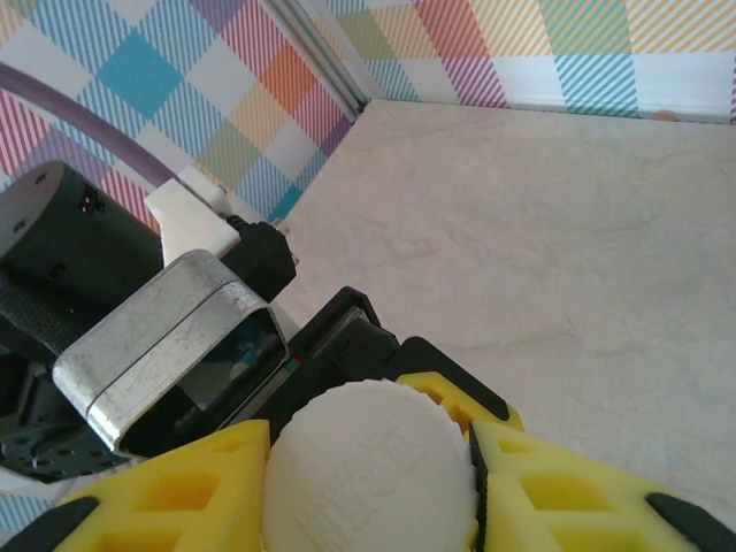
If I drew a straight line from point (x=581, y=147) to point (x=581, y=230), how long would it be? Give it in m. -> Straight line: 0.119 metres.
If I drew a straight line from point (x=495, y=145) to point (x=106, y=490), how long would it be? Give it in m. -> Straight line: 0.624 metres.
If I drew a straight line from point (x=614, y=488) to point (x=482, y=92), how long would it be? Give it in m. -> Straight line: 0.667 metres.
Which one is closer to the lens, point (x=495, y=145) or point (x=581, y=230), in this image? -> Point (x=581, y=230) is closest.
Report the depth value at point (x=614, y=488). Give it in m. -> The depth is 0.070 metres.
What depth would a depth sensor at the camera report for point (x=593, y=385)? Give it in m. -> Depth: 0.403 metres.
Estimate the distance from the camera to point (x=581, y=147). Give it in m. -> Maybe 0.535 metres.
